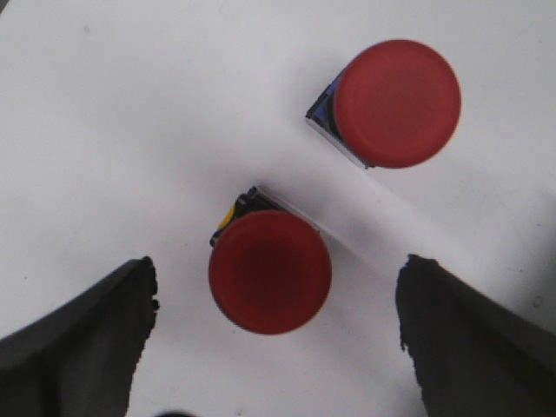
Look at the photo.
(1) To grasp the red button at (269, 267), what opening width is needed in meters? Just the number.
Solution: 0.038
